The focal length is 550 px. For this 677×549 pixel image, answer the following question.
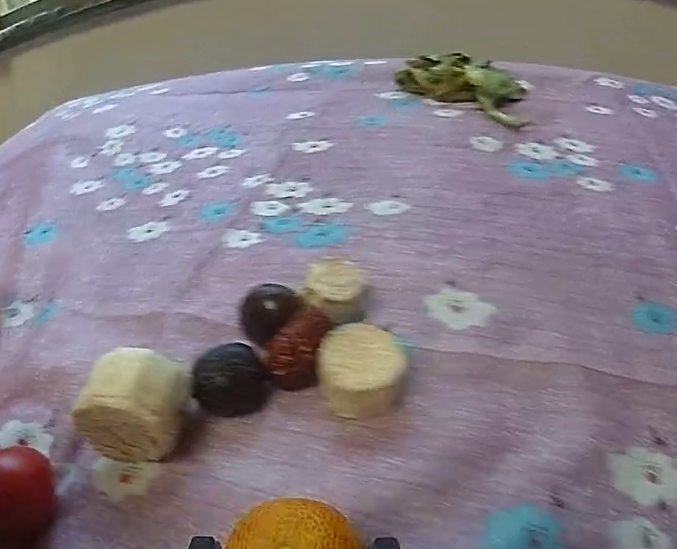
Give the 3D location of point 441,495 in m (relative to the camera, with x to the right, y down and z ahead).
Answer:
(0.031, 0.063, 0.149)

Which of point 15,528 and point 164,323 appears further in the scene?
point 164,323

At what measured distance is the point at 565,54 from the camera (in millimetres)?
1050

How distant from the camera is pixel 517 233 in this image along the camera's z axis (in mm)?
262

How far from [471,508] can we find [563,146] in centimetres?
28.3

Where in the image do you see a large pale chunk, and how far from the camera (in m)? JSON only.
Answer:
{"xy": [132, 405], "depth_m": 0.151}

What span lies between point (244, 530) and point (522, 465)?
0.093 meters

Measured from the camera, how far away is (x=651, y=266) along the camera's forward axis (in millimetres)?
235

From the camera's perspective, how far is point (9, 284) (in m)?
0.283

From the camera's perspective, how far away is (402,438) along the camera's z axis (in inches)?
6.57

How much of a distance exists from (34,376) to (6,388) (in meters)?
0.015

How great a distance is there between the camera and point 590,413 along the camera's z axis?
0.555ft

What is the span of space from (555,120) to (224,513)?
14.61 inches

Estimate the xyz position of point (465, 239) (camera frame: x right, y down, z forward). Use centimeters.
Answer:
(6.1, -1.9, 26.0)

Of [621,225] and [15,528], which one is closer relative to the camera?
[15,528]

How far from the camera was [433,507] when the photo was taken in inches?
5.75

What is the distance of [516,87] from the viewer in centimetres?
44.1

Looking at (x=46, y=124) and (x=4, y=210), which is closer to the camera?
(x=4, y=210)
